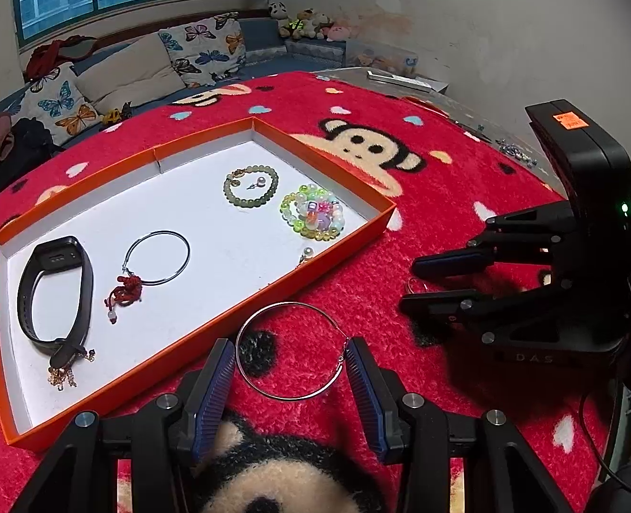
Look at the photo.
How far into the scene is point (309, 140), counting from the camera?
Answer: 31.8 centimeters
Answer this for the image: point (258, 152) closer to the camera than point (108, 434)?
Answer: No
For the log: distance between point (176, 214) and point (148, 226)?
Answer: 2.5 centimeters
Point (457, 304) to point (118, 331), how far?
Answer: 20.5 centimeters
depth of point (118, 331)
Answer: 14.4 centimeters
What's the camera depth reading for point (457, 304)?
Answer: 15.7 centimeters
